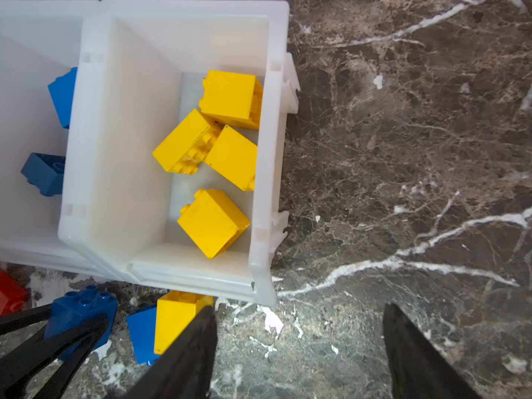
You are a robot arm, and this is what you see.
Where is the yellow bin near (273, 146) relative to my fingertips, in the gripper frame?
1.2cm left / 3.8cm up / 7.0cm forward.
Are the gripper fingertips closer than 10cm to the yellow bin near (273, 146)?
Yes.
